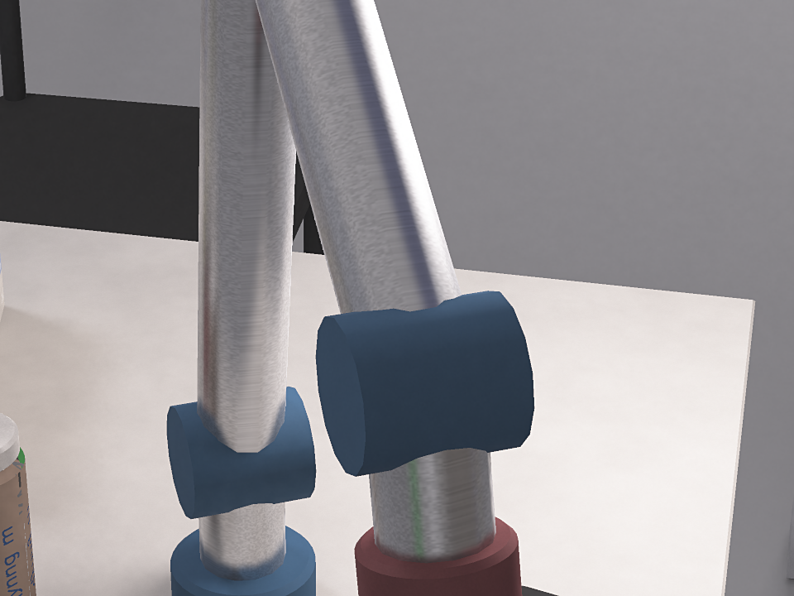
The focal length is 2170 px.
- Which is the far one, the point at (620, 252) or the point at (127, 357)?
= point at (620, 252)
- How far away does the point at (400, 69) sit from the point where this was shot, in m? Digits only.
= 3.97
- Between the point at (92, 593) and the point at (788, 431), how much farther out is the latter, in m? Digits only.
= 1.58
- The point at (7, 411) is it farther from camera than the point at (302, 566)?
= yes
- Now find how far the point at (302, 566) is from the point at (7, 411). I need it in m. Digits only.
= 0.31
